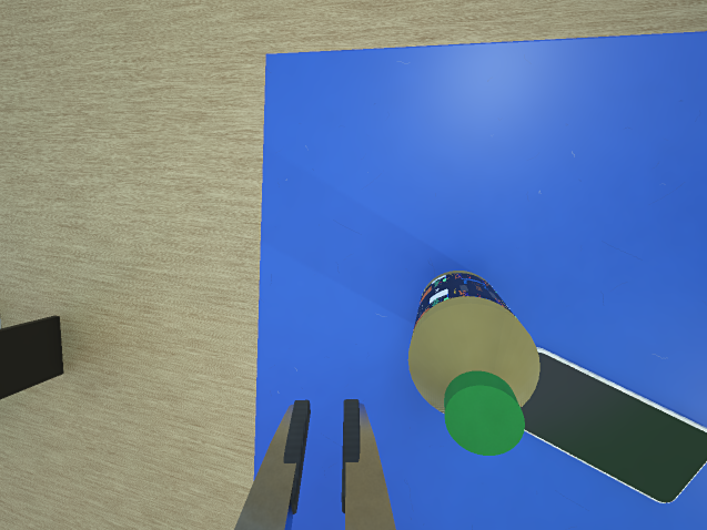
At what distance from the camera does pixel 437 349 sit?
16.5cm

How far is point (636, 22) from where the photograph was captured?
92.8cm

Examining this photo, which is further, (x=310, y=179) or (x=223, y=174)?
(x=223, y=174)

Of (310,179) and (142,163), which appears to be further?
(142,163)

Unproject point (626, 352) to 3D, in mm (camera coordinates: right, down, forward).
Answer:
(226, 72, 268)

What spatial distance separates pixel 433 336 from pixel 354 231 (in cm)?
16.3

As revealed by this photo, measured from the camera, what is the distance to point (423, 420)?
12.64 inches

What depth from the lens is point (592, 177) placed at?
25.9cm

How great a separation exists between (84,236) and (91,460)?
1.216 m

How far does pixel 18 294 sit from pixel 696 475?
2.530 metres

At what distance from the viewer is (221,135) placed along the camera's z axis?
4.286ft

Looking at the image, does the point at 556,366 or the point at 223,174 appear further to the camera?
the point at 223,174

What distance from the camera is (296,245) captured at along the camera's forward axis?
33.1cm

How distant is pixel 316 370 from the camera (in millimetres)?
344

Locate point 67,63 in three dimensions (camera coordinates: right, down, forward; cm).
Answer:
(-127.9, -90.0, 145.2)

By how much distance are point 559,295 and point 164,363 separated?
1709 mm

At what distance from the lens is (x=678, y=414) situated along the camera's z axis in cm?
26.5
